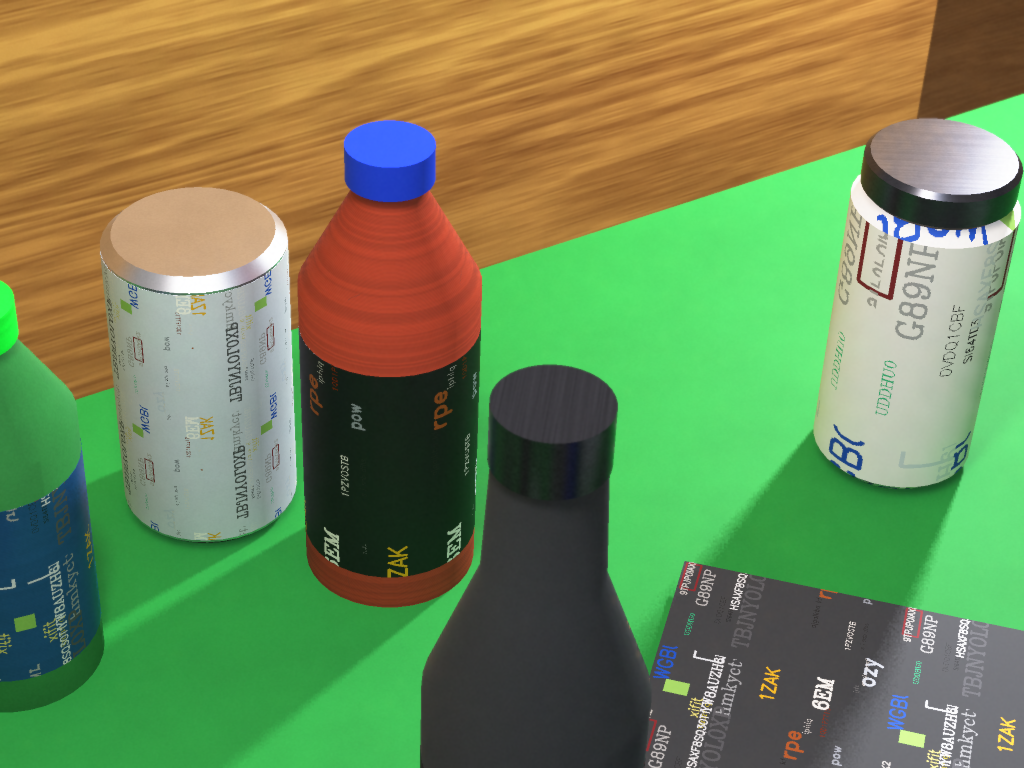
- Give me the depth of the can located at (x=201, y=362).
- 722 millimetres
- The bottle located at (x=389, y=380) is how far from the camera?
- 691 millimetres
- Which one is closer up, the jar located at (x=917, y=301) or point (x=495, y=740)?
- Point (x=495, y=740)
- What depth does the camera see point (x=307, y=316) at?
- 694 millimetres
